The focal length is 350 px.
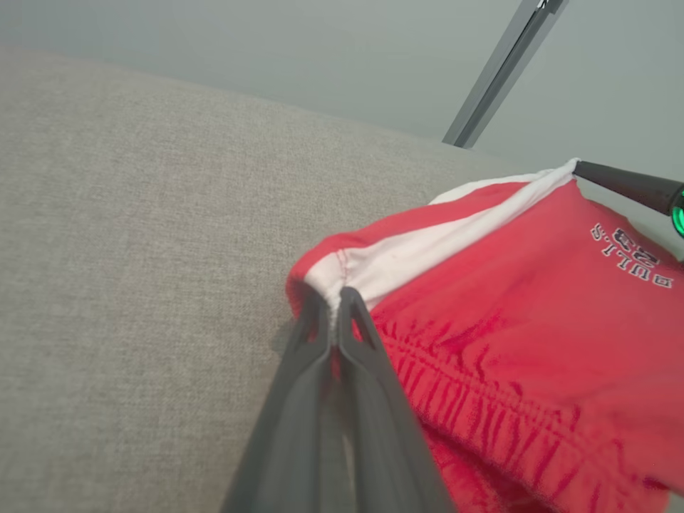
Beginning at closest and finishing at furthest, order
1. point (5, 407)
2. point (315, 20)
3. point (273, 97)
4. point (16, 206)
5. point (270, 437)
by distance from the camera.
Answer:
point (270, 437)
point (5, 407)
point (16, 206)
point (315, 20)
point (273, 97)

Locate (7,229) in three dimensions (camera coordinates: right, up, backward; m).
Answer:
(-0.123, 0.010, -0.125)

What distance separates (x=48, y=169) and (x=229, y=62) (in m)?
0.420

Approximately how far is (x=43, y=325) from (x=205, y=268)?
5.4 cm

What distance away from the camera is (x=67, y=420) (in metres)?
0.091

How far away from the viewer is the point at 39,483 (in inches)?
3.18

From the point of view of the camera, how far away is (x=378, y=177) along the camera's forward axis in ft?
0.768

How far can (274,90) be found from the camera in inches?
21.19

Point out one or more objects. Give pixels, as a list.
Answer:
- garment (562, 356)

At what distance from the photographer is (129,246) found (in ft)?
0.445

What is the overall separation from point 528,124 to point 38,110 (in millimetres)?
709

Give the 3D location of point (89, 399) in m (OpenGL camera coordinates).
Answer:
(-0.072, -0.041, -0.096)

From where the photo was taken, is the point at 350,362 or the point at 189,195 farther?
the point at 189,195

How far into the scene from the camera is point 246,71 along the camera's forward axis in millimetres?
511

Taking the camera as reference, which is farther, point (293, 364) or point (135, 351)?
point (135, 351)

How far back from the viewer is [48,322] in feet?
0.351

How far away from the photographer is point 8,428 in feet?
0.282

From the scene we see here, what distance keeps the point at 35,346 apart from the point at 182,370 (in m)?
0.043
